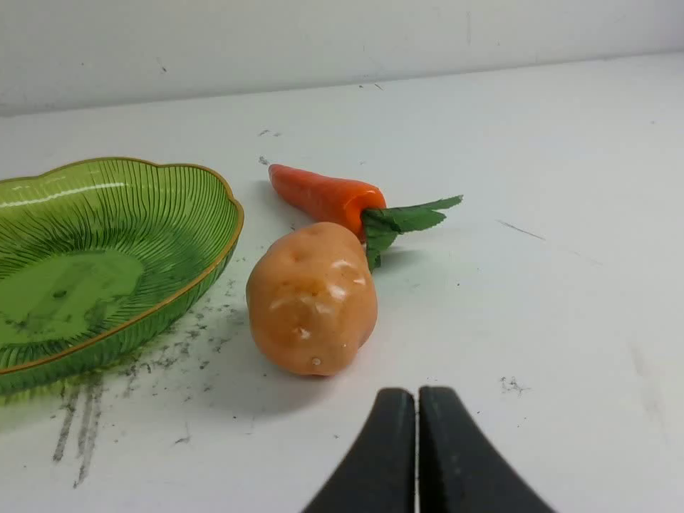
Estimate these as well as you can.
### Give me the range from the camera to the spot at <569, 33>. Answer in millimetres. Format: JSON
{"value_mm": 727}

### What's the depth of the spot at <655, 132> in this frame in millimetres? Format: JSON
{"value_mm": 561}

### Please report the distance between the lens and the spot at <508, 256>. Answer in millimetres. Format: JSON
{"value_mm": 421}

